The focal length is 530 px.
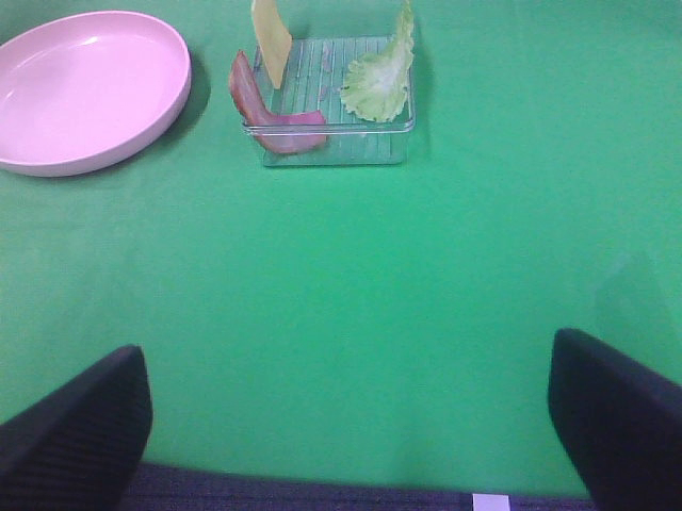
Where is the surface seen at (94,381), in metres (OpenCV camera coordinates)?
(-0.045, 0.027, 0.098)

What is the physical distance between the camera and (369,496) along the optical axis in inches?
11.88

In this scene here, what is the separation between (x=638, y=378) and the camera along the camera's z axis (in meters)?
0.09

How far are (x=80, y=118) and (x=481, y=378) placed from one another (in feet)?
1.33

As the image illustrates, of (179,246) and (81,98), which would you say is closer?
(179,246)

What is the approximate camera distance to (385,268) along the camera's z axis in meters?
0.38

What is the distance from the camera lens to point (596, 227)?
0.39 m

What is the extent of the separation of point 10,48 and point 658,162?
59.0 cm

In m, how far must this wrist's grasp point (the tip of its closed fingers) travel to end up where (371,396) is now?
0.22

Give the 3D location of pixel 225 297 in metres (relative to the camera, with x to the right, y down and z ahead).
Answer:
(-0.082, 0.044, 0.379)

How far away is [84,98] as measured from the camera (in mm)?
502

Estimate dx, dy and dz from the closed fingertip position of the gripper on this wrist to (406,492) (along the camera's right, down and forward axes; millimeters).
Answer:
(36, 113, 181)

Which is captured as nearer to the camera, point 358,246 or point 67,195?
point 358,246

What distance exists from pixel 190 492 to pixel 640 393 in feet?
0.94

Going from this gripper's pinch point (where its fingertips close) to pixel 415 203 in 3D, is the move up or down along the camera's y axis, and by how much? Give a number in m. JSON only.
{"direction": "up", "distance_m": 0.057}

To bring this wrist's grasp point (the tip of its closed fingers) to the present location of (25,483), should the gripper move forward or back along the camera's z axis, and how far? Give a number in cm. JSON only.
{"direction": "back", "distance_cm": 4.5}

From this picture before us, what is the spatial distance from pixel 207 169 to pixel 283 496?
263 mm

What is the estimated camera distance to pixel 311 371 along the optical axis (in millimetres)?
344

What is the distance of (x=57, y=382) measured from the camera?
0.35 metres

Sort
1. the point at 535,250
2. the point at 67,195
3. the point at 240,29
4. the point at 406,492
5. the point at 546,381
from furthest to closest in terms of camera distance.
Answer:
1. the point at 240,29
2. the point at 67,195
3. the point at 535,250
4. the point at 546,381
5. the point at 406,492

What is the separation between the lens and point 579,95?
470 millimetres

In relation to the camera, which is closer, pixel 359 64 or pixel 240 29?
pixel 359 64

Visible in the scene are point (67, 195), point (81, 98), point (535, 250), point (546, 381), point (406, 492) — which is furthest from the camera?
point (81, 98)

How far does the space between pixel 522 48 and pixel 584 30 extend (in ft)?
0.22

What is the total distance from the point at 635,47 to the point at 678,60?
0.04 m

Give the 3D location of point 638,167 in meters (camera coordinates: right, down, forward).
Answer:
(0.231, -0.053, 0.419)

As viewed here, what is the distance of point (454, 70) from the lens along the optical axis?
500 millimetres
